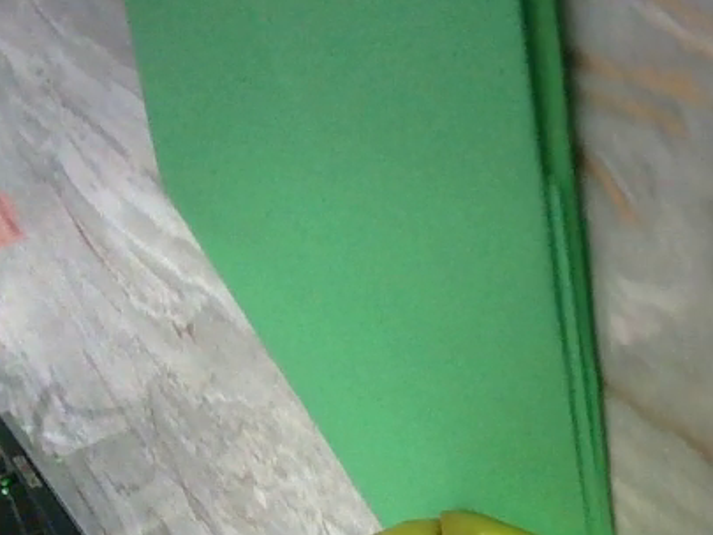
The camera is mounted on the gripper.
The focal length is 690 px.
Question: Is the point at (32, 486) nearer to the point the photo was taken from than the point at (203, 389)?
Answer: Nope

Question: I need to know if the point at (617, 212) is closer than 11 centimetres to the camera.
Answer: Yep

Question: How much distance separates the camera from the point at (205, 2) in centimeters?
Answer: About 10.8 centimetres

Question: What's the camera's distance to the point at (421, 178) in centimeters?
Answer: About 7.9 centimetres

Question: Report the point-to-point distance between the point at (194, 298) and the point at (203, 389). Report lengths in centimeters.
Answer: About 2.4 centimetres

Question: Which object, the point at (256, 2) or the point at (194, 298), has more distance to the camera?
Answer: The point at (194, 298)

